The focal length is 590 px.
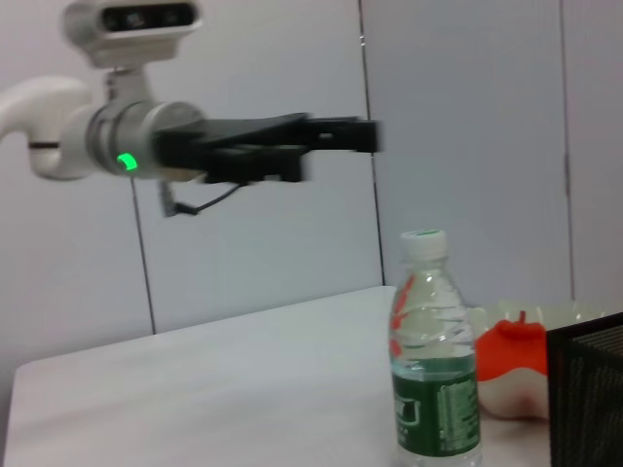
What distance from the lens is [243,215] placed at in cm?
94.7

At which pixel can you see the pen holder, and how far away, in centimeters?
(589,388), 35.8 centimeters

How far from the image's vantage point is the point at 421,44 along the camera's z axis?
85.8 centimetres

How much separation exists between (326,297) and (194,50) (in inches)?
17.87

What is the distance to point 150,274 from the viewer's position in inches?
35.42

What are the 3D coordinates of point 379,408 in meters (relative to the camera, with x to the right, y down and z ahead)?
(0.058, 0.165, 0.561)

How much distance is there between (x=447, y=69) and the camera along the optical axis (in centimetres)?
81.8

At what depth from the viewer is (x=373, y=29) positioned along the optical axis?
96.0cm

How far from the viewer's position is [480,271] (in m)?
0.827

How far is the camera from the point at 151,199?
0.889m

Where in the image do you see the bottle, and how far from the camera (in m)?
(427, 360), 0.405 m

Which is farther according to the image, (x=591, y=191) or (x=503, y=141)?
(x=503, y=141)

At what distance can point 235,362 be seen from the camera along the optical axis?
28.91 inches

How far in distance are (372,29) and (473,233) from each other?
38.1 centimetres

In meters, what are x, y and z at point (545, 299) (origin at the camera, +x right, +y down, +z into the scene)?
(0.280, 0.080, 0.731)

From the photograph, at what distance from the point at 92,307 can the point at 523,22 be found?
0.691m

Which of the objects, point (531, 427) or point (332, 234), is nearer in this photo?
point (531, 427)

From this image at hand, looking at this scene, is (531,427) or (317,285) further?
(317,285)

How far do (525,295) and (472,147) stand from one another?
207 mm
